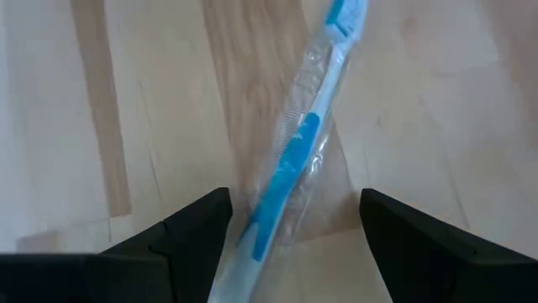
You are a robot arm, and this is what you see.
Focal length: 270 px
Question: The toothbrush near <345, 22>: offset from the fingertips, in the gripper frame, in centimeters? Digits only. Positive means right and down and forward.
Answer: 2.0, -6.6, 2.6

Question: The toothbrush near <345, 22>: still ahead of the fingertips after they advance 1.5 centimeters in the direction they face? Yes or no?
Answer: Yes

